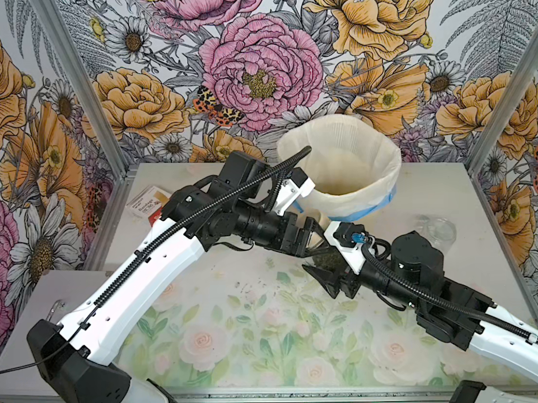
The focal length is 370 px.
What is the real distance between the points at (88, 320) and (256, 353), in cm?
51.1
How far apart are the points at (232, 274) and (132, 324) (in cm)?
53.7
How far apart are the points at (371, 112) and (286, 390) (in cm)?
79.5
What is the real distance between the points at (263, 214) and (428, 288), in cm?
26.6
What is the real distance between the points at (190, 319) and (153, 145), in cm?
59.9
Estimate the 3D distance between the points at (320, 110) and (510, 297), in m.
0.722
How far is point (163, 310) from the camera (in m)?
0.918
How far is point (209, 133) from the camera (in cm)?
117.4
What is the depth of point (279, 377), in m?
0.823
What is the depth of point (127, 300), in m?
0.432
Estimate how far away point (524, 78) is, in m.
0.996
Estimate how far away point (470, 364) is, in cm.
83.4
